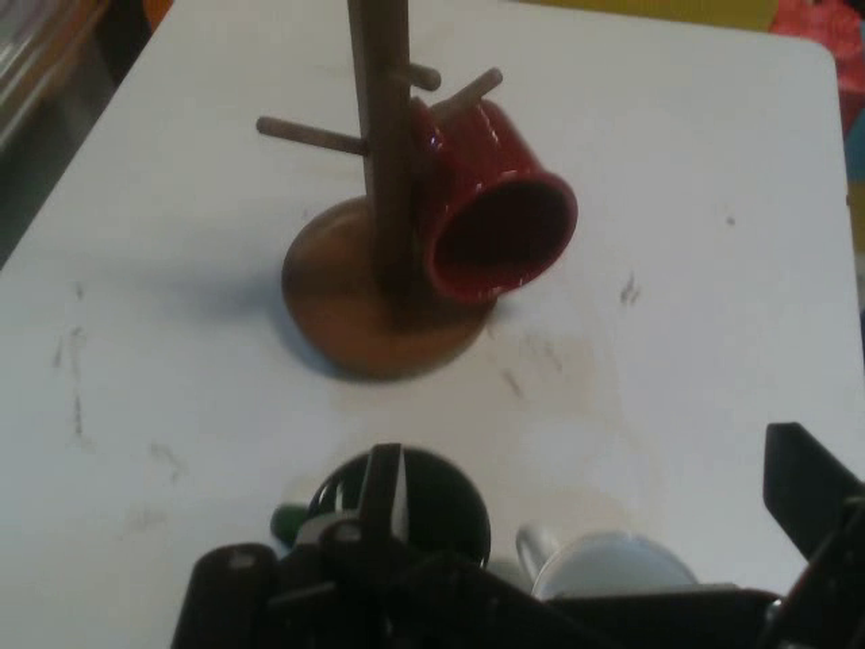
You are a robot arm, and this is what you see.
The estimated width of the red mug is 9 cm.
